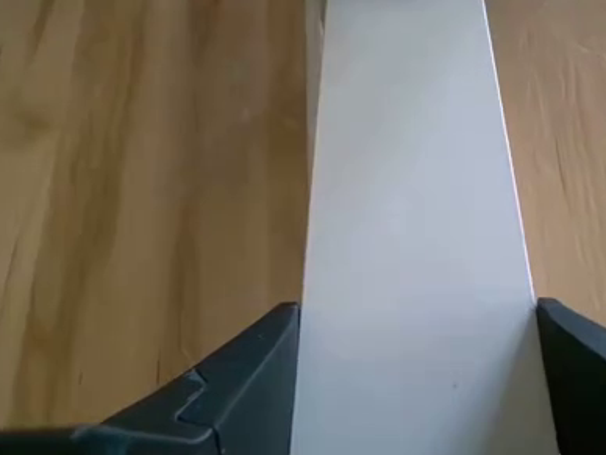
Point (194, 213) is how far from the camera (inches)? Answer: 8.0 inches
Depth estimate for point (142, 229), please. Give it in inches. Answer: 8.1 inches
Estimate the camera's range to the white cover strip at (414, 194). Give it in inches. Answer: 4.5 inches
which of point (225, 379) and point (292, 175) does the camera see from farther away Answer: Point (292, 175)
